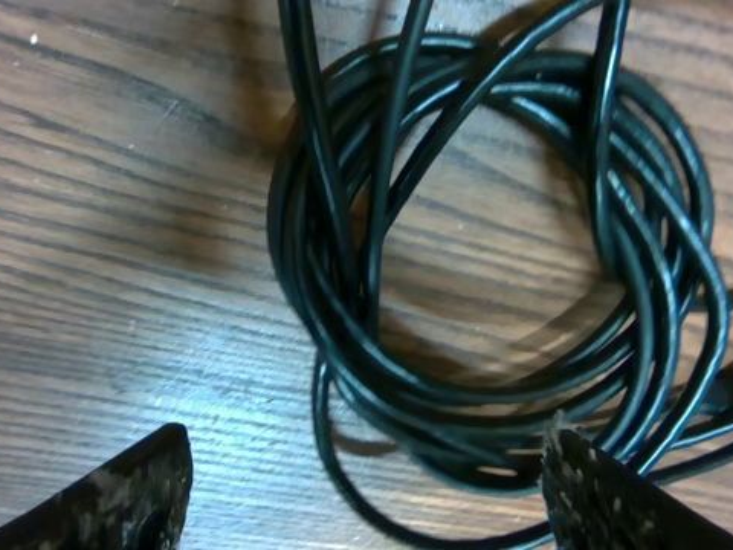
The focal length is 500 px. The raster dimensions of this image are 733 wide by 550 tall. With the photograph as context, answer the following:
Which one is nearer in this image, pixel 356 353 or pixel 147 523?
pixel 147 523

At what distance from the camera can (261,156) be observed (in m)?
0.114

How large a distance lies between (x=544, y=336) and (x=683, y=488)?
0.088 m

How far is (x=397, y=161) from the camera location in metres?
0.118

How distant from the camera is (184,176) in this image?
0.114m

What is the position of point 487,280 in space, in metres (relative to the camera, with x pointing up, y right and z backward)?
(-0.001, 0.033, -0.133)

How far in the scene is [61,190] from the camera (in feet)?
0.365

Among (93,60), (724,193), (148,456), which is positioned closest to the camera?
(148,456)

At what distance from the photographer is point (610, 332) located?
129 millimetres

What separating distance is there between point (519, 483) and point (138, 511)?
0.303 ft

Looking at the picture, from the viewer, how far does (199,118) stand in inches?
4.33

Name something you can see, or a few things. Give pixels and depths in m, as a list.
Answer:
- coil [494,246]: 0.130 m

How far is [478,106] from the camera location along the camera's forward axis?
117 millimetres

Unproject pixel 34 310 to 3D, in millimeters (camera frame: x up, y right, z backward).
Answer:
(-9, -80, -119)

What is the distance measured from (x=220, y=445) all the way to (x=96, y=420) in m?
0.033

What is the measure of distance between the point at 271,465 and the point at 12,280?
0.269 feet

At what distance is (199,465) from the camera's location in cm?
14.0

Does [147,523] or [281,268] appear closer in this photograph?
[147,523]
